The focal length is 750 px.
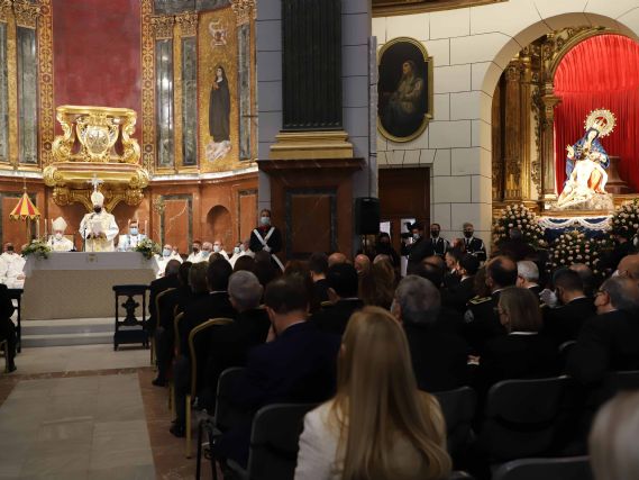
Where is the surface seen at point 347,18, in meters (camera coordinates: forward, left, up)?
(9.52, -0.36, 2.81)

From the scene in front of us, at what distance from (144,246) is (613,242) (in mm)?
7743

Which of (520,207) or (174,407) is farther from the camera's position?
(520,207)

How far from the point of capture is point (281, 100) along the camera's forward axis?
9.55 m

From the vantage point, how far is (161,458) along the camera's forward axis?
16.2 ft

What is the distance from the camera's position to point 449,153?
13794 mm

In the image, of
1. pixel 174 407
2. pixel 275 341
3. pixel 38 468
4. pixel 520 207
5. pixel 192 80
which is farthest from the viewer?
pixel 192 80

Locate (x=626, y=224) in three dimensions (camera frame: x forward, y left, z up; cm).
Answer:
(1269, -516, 26)

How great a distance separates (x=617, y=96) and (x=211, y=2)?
9.75 metres

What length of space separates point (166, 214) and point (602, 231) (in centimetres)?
1031

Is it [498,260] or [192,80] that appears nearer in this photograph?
[498,260]

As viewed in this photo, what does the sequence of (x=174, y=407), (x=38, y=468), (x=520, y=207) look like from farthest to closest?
(x=520, y=207), (x=174, y=407), (x=38, y=468)

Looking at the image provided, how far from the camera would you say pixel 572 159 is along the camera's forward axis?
51.3 feet

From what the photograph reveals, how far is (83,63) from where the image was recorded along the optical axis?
18727mm

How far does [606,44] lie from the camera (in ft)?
52.3

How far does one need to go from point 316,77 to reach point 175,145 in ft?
33.6

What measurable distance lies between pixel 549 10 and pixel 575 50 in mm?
3489

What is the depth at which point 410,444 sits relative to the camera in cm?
189

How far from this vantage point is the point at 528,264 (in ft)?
17.3

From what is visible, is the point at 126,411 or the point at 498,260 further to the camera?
the point at 126,411

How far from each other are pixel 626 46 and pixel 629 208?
470 cm

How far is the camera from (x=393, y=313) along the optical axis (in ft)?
11.2

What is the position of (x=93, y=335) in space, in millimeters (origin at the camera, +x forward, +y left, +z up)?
(9964, 3027, -1280)
